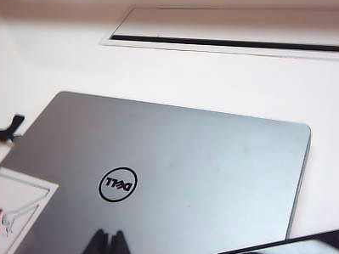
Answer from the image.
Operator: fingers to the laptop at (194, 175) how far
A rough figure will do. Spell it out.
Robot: Twenty-eight centimetres.
